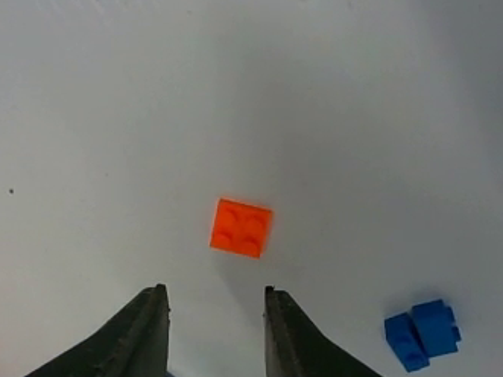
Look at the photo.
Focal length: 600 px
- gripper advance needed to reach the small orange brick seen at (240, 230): 0.03 metres
